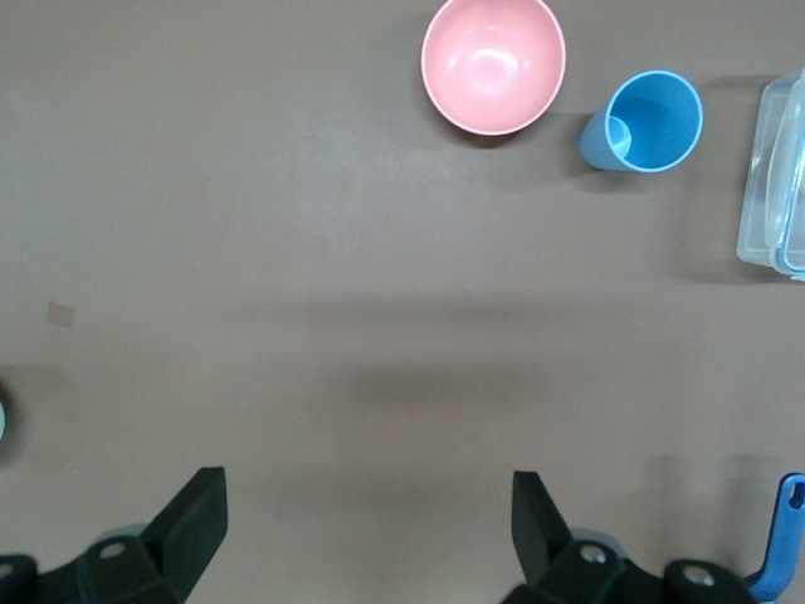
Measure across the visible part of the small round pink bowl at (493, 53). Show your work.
Actual size ≈ 13.4 cm
Edges: (421, 67), (564, 67)
Size in the image = 564 - 421 = 143 px
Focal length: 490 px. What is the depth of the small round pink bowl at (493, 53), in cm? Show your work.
Depth = focal length · actual size / size in the image = 490 · 13.4 / 143 = 45.9 cm
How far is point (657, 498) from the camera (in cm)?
57.7
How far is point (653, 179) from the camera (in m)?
0.52
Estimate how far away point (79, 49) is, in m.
0.50
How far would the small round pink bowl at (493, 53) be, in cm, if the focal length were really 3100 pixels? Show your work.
Depth = focal length · actual size / size in the image = 3100 · 13.4 / 143 = 290.5 cm
